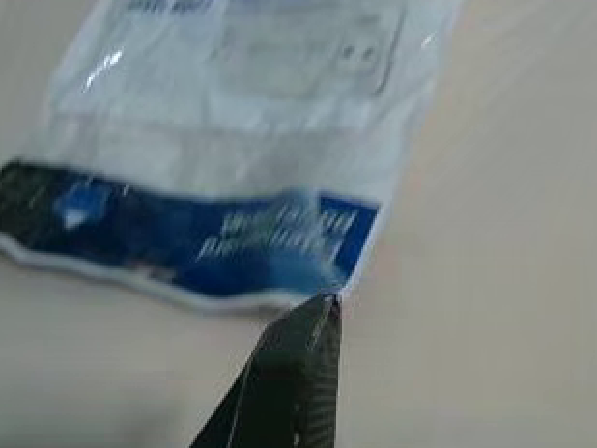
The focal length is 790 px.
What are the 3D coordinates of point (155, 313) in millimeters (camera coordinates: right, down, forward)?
(-54, 35, 314)

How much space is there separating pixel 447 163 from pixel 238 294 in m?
0.097

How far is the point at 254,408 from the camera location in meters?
0.083

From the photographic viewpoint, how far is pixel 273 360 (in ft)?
0.292

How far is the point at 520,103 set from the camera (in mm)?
319

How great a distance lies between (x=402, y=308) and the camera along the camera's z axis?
29.0cm

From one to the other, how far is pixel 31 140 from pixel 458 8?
0.196m

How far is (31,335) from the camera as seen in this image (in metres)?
0.323

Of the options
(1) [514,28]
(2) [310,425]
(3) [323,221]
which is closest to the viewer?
(2) [310,425]

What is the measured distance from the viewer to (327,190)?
29.4cm

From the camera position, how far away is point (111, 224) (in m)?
0.329

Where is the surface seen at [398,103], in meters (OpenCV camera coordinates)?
(0.040, -0.047, 0.310)

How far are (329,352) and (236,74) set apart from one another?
0.261 m

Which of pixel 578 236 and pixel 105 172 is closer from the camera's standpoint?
pixel 578 236

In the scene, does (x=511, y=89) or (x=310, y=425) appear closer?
(x=310, y=425)

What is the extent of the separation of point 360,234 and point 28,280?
14.3 cm

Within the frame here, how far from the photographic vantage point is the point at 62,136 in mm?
363

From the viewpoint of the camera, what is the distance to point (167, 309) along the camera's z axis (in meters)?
0.314

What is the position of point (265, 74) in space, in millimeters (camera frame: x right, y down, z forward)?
(-13, -64, 344)

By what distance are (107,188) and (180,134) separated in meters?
0.037

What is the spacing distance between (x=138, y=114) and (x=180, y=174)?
0.135 ft

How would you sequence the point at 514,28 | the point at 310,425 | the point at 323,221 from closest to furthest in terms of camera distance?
1. the point at 310,425
2. the point at 323,221
3. the point at 514,28
